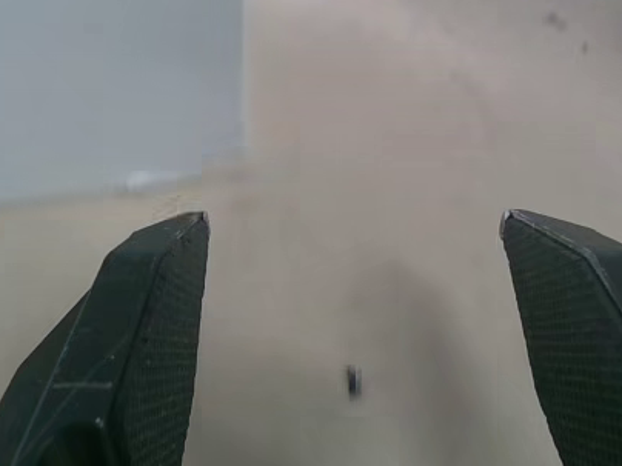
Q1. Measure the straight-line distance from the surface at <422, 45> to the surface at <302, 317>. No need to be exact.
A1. About 4 in

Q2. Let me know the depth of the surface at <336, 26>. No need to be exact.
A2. About 7 in

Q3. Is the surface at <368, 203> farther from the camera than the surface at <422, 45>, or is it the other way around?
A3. The surface at <422, 45>

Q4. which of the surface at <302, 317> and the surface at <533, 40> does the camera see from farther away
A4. The surface at <533, 40>

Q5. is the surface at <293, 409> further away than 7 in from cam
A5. No

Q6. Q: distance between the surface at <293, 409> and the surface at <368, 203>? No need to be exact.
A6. About 2 in

